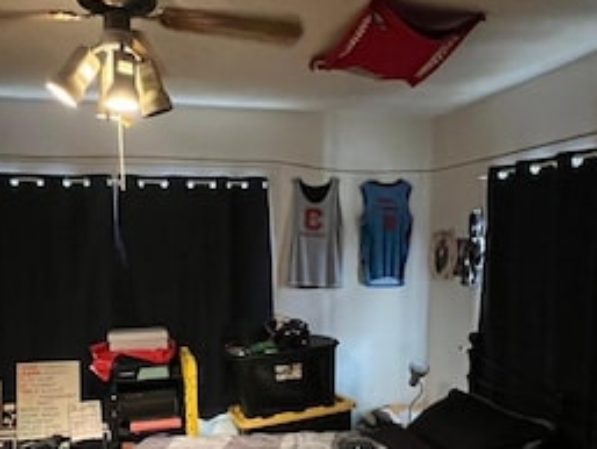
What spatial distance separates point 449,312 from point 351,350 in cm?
70

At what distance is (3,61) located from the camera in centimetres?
292

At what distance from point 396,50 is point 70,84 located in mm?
1272

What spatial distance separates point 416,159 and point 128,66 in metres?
2.76

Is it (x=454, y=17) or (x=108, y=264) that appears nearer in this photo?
(x=454, y=17)

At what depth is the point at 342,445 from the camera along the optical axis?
277 centimetres

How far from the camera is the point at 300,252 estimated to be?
13.2ft

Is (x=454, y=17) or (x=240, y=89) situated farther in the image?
(x=240, y=89)

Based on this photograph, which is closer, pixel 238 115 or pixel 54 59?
pixel 54 59

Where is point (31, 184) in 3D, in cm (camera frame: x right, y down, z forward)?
(-158, -21, 354)

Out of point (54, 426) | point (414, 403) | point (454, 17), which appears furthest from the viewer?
point (414, 403)

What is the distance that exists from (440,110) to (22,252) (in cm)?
276

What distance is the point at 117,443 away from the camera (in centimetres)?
321

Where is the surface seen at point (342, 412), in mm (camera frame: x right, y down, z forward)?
(263, 1186, 3654)

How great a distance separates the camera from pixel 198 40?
2.73 meters

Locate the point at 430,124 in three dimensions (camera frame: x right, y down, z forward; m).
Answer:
(0.87, -0.63, 4.33)

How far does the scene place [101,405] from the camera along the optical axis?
3.55 meters

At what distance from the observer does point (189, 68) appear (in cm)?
314

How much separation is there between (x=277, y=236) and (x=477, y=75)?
1515 millimetres

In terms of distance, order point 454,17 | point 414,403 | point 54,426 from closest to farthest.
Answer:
point 454,17
point 54,426
point 414,403

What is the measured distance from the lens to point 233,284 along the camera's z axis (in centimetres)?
387

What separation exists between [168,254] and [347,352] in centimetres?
140

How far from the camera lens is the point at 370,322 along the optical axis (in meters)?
4.18
